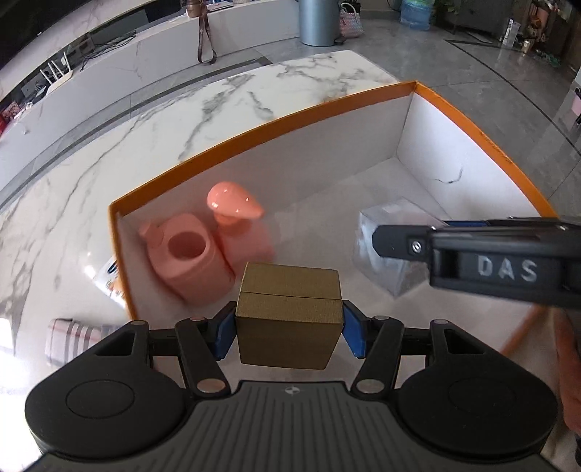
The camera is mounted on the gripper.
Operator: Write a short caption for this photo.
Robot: A black gripper holds a block above an open container with several small items inside.
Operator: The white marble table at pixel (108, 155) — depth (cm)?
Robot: Roughly 35.7 centimetres from the viewpoint.
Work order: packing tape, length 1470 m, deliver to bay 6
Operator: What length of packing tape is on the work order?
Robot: 1470 m
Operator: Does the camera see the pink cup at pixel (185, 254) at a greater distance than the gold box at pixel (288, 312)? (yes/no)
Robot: Yes
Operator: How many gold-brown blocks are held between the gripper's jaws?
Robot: One
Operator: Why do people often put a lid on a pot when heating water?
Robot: A lid keeps the heat in, so the water boils faster.
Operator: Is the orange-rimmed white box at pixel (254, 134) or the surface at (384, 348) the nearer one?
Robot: The surface at (384, 348), it seems.
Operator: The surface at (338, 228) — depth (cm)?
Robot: Close to 26.8 centimetres.
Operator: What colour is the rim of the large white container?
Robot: Orange-brown
